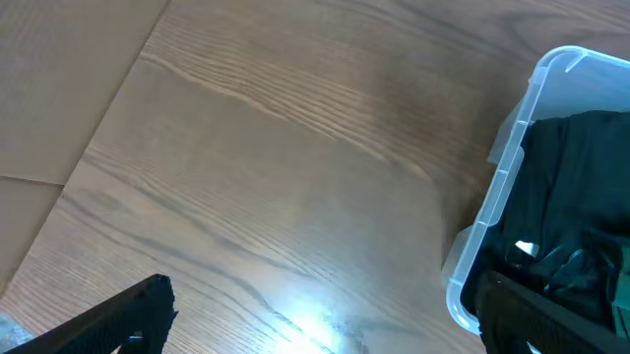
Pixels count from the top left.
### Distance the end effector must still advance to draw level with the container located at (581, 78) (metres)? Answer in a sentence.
The axial distance from the jaws to the container located at (581, 78) is 0.262 metres.

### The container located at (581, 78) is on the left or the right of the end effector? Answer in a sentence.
The container located at (581, 78) is positioned to the gripper's right.

